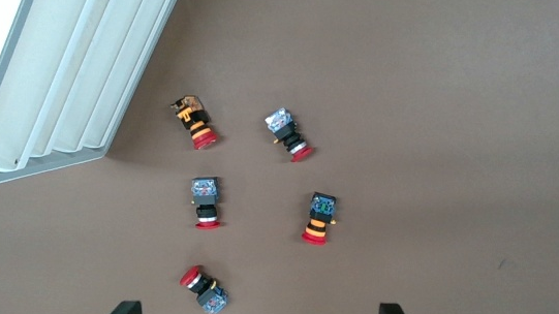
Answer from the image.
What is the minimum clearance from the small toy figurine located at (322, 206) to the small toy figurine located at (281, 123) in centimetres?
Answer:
5.3
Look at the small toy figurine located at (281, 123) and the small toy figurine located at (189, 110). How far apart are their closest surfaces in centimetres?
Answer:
7.5
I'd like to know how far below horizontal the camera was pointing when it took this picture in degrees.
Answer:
83
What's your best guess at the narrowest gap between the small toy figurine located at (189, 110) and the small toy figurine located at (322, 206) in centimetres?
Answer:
16.7
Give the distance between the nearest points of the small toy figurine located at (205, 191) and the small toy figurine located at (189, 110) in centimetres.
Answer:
4.4
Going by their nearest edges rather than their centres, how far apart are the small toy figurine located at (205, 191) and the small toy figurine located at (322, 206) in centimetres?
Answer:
12.9
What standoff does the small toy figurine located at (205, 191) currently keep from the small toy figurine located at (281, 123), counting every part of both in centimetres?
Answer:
10.5
